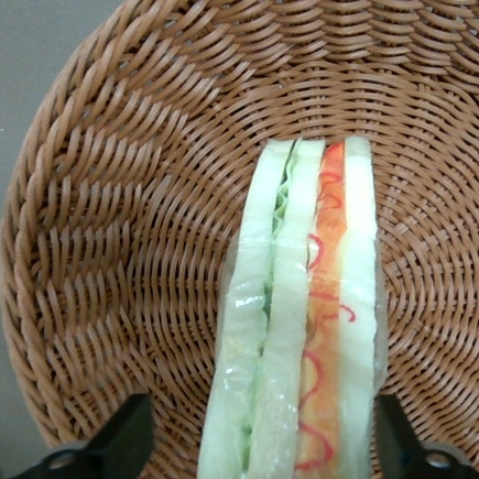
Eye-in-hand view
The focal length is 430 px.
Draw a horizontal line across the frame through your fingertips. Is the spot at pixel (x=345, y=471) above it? No.
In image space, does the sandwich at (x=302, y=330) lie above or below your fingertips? Above.
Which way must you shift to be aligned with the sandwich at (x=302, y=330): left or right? Right.
